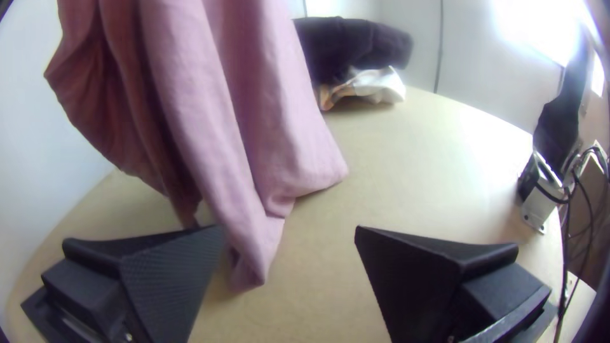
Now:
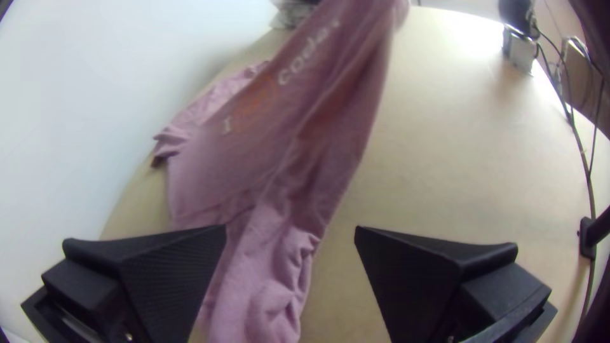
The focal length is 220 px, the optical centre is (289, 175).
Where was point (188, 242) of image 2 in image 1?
on the gripper
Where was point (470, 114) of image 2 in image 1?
hidden
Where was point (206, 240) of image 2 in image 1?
on the gripper
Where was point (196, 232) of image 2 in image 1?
on the gripper
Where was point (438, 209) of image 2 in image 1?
out of view
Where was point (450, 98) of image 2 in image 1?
hidden
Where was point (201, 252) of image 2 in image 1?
on the gripper
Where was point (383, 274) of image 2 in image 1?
on the gripper
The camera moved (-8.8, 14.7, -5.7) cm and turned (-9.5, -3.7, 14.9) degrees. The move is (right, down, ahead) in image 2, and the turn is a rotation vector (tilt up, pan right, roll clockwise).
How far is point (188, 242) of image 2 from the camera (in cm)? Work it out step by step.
Match in image 1: it moves with the camera, so can't triangulate
Depth: about 7.0 cm
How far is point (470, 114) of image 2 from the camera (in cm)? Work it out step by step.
Match in image 1: hidden, so can't triangulate
Depth: about 18.8 cm
